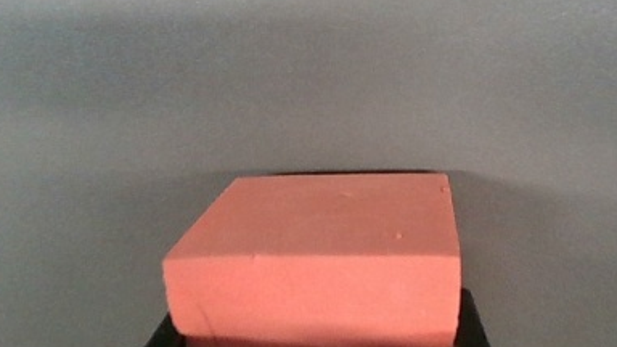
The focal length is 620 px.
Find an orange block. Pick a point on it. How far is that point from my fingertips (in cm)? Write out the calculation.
Where the fingertips would meet: pixel (325, 314), depth ≈ 16.4 cm
Orange block: pixel (315, 285), depth ≈ 12.4 cm
Forward = object depth − fingertip depth = 12.4 − 16.4 = -4.0 cm
Right of the fingertips ≈ 0.1 cm
Down from the fingertips ≈ -2.0 cm
Total distance = √(forward² + right² + down²) = √((-4.0)² + 0.1² + (-2.0)²) = 4.5 cm
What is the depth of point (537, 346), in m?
0.195
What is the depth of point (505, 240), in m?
0.191
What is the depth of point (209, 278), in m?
0.126
